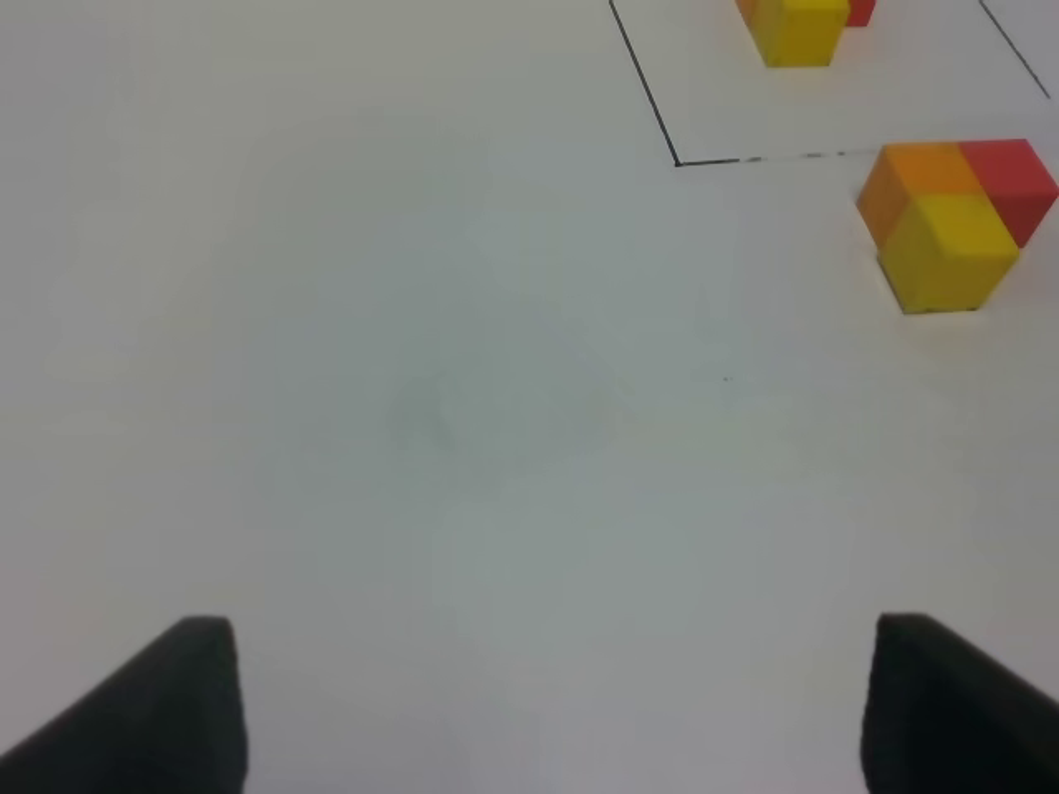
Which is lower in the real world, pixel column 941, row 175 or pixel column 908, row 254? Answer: pixel column 908, row 254
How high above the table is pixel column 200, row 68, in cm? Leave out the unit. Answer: 0.0
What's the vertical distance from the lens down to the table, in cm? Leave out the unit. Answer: 34.3
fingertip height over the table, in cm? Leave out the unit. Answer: 22.7
